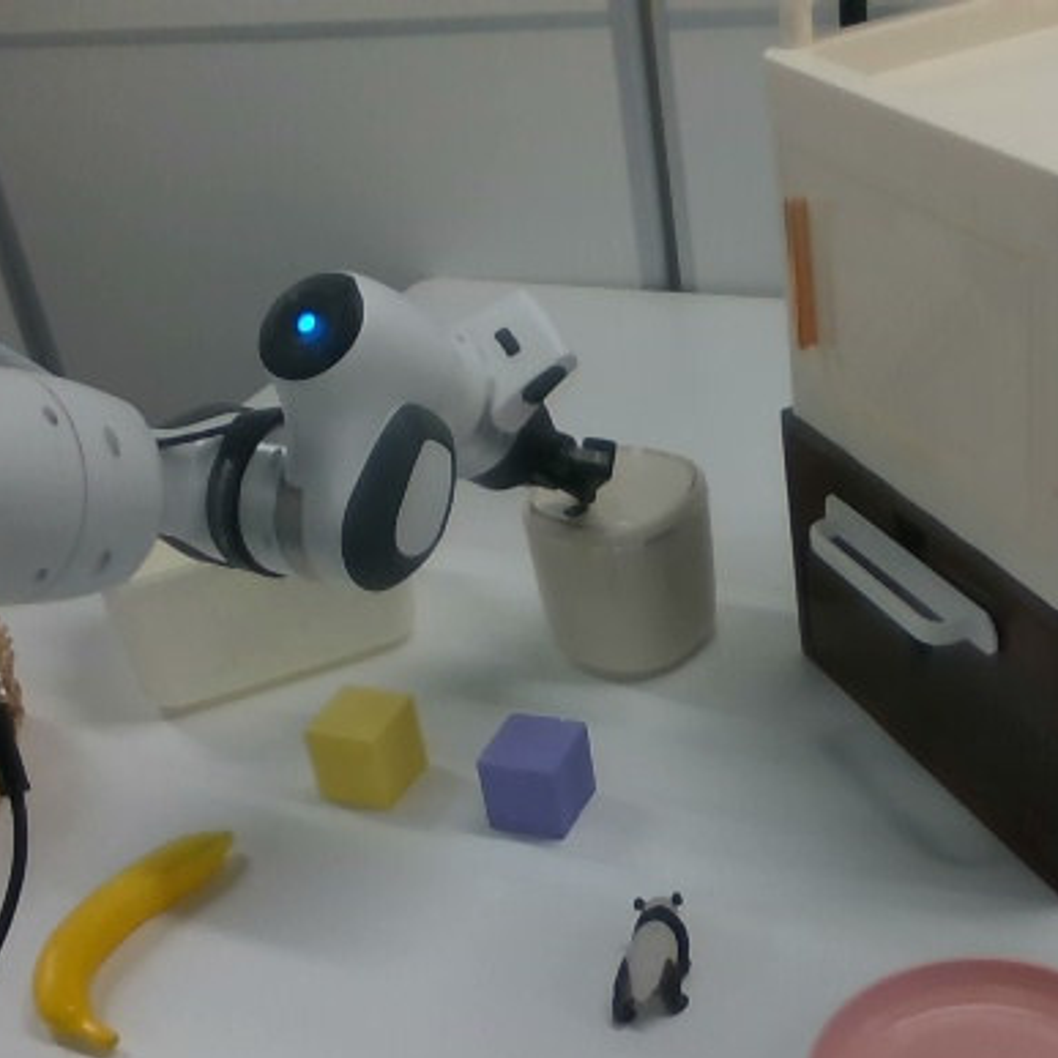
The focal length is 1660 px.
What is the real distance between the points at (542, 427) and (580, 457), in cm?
4.6
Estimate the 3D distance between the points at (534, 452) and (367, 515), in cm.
19.1
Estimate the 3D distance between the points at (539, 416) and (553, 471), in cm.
6.8
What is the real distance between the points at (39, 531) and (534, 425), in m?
0.433
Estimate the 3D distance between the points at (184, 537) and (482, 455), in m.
0.194
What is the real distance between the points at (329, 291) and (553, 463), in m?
0.249
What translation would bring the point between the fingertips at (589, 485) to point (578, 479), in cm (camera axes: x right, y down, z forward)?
-0.7, 0.1, -5.2
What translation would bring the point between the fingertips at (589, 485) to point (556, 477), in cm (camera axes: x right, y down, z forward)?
-2.1, 0.3, -8.3
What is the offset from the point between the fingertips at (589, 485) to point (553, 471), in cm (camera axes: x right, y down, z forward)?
-2.3, -0.1, -8.7
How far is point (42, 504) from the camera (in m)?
0.730
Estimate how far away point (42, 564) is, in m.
0.747
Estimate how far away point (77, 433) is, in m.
0.752
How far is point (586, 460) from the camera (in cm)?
115.3
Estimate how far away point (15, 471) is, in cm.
71.7
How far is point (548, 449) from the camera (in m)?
1.125
